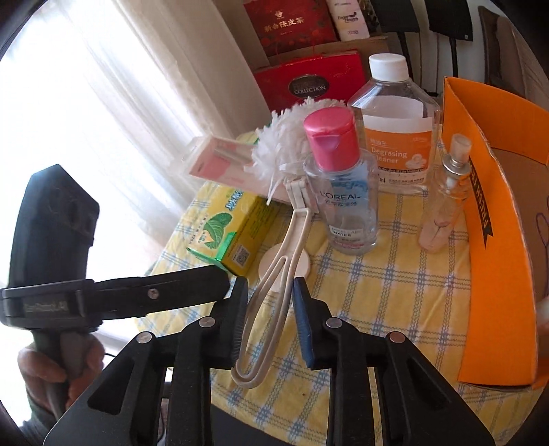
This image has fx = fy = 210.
The camera's distance to point (409, 217) comes out to 0.171 m.
From the viewpoint of this photo, point (219, 259) is 0.179 m away.
The distance between the lens and point (431, 173) is 0.183 m.
Between point (116, 312) and point (130, 154), the one more in the foreground is point (116, 312).
Along the camera's viewing axis, point (238, 56) is 0.377 m out.
